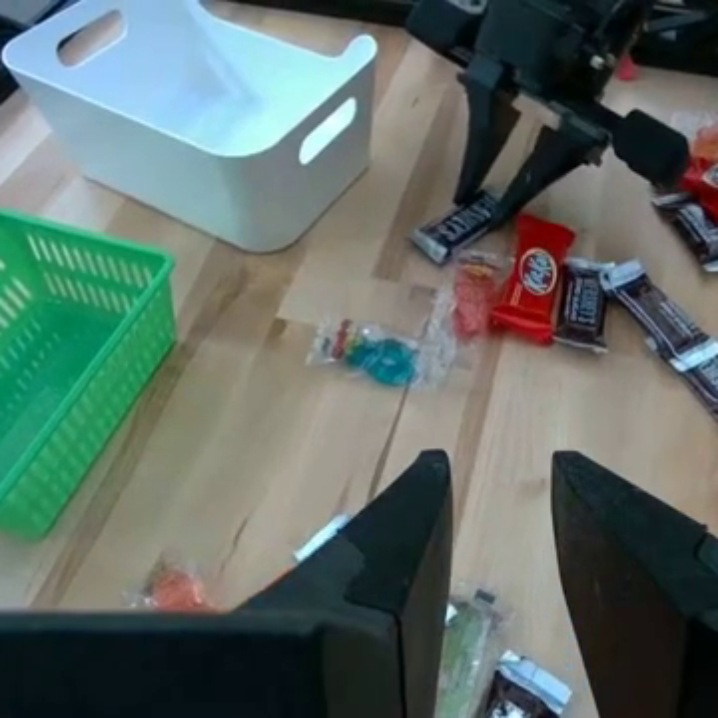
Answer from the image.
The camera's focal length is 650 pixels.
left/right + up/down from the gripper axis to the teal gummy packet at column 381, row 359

Left by 45 millimeters, down by 63 millimeters.

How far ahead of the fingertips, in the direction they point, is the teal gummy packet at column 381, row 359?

238 millimeters.

